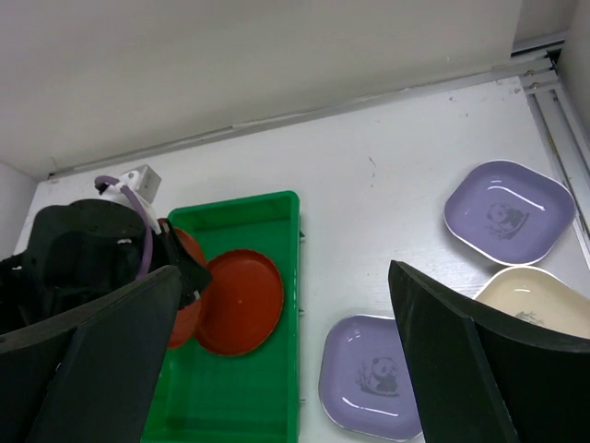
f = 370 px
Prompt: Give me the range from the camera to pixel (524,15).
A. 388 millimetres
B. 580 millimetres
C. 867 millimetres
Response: B.

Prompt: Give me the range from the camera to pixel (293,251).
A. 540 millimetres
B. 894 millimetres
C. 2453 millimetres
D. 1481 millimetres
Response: A.

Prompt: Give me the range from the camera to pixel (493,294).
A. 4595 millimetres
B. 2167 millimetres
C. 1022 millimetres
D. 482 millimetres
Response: D.

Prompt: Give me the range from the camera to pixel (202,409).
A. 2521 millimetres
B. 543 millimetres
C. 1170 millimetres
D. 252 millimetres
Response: B.

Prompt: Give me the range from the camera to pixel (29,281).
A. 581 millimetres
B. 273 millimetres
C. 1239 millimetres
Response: B.

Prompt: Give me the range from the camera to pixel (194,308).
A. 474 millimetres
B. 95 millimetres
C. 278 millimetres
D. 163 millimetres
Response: A.

